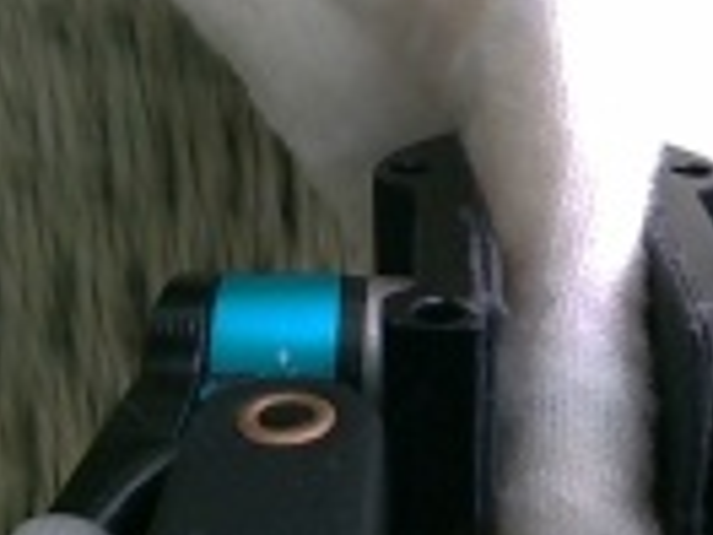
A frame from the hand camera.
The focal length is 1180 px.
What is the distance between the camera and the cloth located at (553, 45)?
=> 0.092 metres
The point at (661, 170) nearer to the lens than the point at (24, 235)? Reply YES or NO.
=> YES
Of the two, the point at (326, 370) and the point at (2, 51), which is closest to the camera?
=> the point at (326, 370)
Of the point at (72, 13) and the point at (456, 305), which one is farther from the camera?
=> the point at (72, 13)
